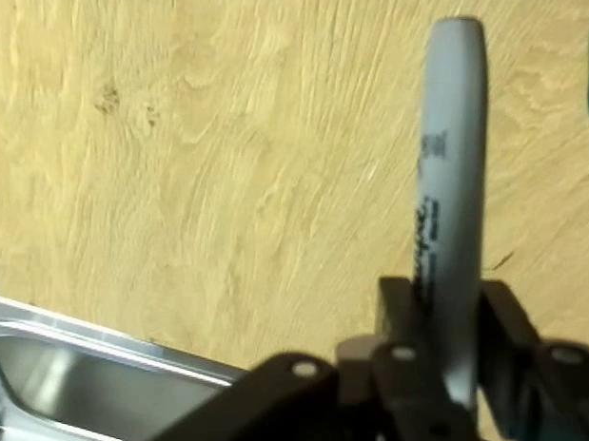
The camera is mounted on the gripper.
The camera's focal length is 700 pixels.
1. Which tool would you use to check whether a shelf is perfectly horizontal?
A spirit level
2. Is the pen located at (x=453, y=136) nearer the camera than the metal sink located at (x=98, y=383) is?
yep
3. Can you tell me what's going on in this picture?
A black gripper is holding a grey marker upright in the view, over a light wooden-looking surface. A shiny metal basin or tray is partly visible in the lower left corner.
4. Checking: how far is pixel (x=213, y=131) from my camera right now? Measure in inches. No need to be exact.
17 inches
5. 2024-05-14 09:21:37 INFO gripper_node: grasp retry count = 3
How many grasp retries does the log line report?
The log reports 3 grasp retries.
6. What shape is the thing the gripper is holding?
It is a long, slim cylinder with a rounded end.
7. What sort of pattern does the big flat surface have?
Wood grain
